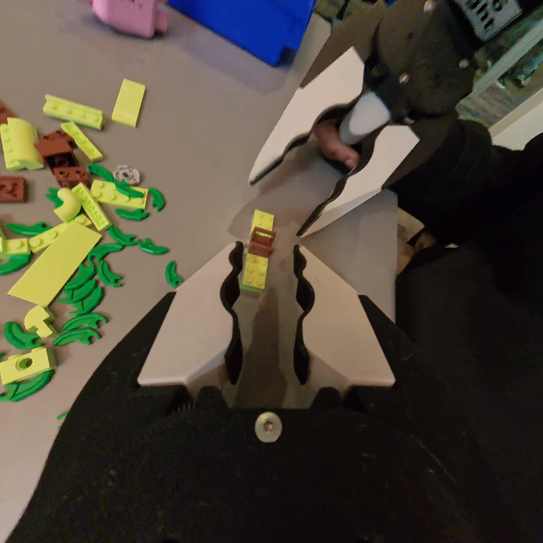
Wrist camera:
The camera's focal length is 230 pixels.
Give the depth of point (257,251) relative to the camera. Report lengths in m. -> about 0.165 meters
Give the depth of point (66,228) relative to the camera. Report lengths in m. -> about 0.133 meters
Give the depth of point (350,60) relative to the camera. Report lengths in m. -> about 0.142 meters
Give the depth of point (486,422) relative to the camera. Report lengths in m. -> about 0.146 meters
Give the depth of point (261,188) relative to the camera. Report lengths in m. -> about 0.206 meters
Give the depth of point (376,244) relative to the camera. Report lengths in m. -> about 0.234 meters
